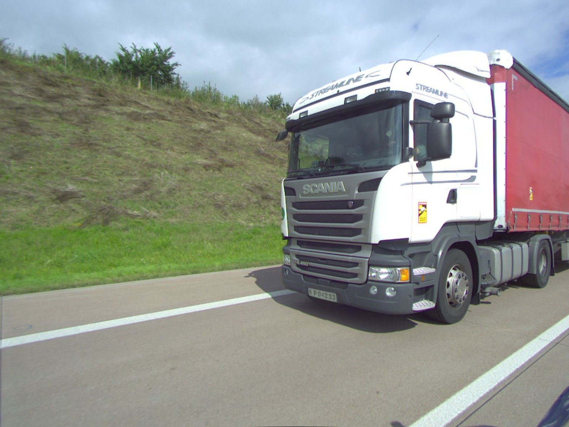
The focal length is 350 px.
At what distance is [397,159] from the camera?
4399mm

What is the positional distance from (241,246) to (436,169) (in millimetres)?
9777

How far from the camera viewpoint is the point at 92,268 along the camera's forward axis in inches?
365

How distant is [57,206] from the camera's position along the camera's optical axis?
1183 centimetres

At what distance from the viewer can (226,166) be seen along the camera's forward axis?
1916 cm

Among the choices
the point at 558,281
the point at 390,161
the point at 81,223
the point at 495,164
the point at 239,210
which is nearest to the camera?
the point at 390,161

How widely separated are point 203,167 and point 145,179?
355cm

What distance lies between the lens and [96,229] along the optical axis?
38.1 feet

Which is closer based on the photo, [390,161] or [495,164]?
[390,161]

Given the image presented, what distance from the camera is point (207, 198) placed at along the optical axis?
622 inches

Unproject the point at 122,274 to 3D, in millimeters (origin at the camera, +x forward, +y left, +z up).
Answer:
(7882, 3542, -1277)

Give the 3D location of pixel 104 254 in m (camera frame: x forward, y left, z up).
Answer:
(10.31, 5.13, -1.14)

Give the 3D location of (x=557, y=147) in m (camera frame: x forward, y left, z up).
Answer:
(7.42, -5.90, 1.38)

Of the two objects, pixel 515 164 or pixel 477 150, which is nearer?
pixel 477 150

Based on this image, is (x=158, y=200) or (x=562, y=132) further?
(x=158, y=200)

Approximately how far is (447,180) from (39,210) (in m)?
12.0

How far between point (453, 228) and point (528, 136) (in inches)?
119

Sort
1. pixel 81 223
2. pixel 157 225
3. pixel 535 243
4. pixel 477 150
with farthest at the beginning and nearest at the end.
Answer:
pixel 157 225
pixel 81 223
pixel 535 243
pixel 477 150

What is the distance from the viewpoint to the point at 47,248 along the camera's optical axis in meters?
10.3

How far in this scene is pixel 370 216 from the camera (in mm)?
4756

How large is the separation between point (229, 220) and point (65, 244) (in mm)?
6031

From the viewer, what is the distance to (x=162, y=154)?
57.3 feet

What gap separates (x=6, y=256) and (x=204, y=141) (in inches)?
496
